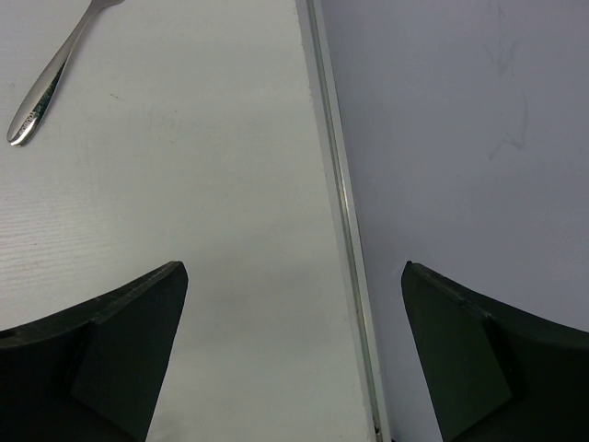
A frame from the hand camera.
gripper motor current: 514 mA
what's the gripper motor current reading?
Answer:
The gripper motor current is 514 mA.
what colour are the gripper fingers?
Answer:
The gripper fingers are black.
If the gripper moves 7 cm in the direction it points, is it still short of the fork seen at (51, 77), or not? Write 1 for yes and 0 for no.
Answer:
1
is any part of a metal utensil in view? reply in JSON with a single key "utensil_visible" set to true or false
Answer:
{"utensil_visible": true}
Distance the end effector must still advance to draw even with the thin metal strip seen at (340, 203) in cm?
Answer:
18.0 cm
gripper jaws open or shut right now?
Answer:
The gripper jaws are open.
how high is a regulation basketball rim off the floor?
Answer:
10 feet (about 3.05 m)
